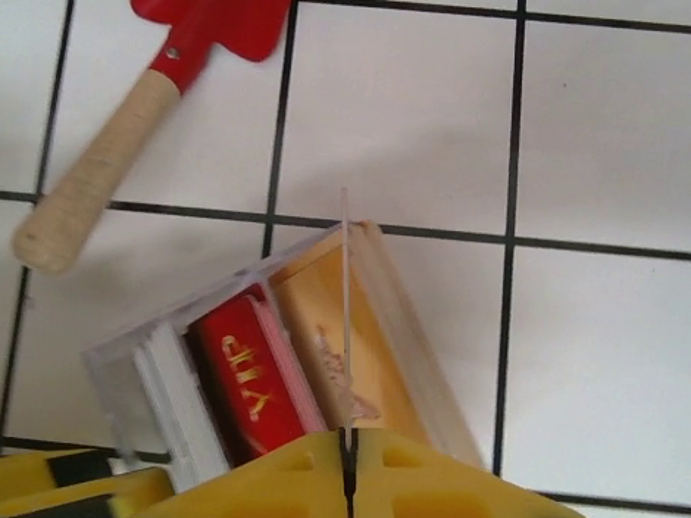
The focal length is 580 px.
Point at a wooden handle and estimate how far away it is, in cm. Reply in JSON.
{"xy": [49, 242], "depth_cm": 19.9}
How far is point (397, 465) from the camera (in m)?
0.079
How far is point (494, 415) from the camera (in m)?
0.231
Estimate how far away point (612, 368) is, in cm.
23.3
